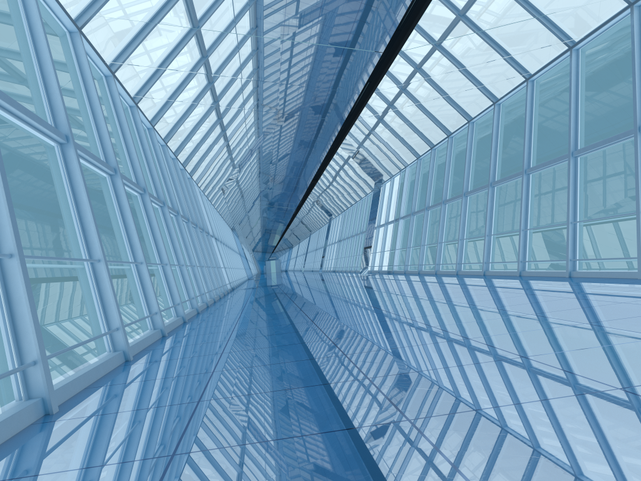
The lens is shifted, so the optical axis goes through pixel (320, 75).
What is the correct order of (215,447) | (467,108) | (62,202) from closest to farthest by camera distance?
1. (215,447)
2. (467,108)
3. (62,202)

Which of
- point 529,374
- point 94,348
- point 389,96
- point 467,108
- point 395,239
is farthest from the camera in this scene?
point 395,239

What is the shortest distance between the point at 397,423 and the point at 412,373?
1008 millimetres

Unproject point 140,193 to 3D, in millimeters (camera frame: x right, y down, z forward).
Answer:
(-3173, 2079, 9345)

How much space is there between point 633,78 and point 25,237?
26634 mm

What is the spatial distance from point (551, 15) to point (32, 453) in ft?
27.6

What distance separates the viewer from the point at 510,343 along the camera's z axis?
386cm

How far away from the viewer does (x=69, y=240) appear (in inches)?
883

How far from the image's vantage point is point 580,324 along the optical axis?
4355mm

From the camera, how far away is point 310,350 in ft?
14.8

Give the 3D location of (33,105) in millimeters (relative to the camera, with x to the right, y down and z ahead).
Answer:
(-16973, 1789, 31342)

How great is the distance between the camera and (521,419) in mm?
2183

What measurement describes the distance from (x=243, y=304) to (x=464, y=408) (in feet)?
34.1

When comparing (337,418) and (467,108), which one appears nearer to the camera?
(337,418)

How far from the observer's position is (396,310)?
23.2 ft

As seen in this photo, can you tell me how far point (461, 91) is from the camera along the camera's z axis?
12.1 meters

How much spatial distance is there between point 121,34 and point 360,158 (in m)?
10.6

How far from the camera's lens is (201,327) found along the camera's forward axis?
753cm

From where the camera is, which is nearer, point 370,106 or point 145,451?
point 145,451

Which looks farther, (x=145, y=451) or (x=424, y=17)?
(x=424, y=17)

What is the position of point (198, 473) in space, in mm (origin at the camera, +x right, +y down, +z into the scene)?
(-450, 1473, 1959)

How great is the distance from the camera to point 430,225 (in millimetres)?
34641

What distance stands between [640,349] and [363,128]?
9560 mm
